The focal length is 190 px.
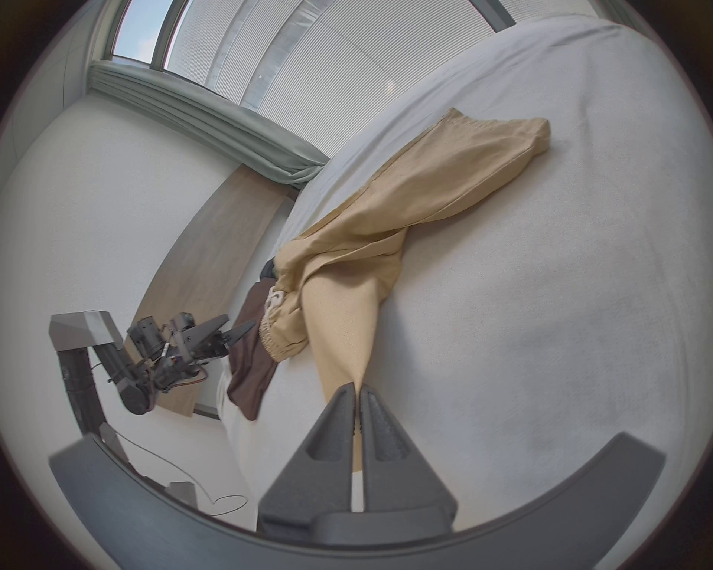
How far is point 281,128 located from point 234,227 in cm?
67.8

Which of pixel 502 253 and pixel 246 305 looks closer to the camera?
pixel 502 253

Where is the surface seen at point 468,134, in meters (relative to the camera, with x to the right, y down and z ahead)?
(0.148, -0.198, 0.189)

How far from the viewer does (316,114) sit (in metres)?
0.907

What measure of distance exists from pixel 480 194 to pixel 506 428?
6.72 inches

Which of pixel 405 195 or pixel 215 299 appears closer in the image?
pixel 405 195

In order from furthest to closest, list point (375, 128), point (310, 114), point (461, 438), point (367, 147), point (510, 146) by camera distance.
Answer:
point (310, 114)
point (375, 128)
point (367, 147)
point (510, 146)
point (461, 438)

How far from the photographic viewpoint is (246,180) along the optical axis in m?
1.047

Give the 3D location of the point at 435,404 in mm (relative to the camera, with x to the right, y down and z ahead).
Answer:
(53, 80, 111)

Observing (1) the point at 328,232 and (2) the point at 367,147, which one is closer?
(1) the point at 328,232

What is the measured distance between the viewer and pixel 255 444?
0.870 ft

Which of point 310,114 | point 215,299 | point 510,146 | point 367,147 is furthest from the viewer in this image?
point 310,114

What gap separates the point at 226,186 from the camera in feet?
3.141

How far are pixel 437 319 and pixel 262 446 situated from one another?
349 millimetres

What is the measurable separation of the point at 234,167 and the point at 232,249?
2.152 ft

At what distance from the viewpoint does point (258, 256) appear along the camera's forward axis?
3.371 ft

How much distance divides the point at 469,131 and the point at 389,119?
0.509 meters

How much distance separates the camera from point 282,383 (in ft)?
0.942

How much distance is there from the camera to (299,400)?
231mm

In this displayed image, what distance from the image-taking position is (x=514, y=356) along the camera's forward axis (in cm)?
8.7

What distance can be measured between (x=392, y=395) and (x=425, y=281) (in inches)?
3.94

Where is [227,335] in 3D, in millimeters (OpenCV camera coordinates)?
(-230, 89, 299)

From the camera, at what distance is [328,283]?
16.6 cm
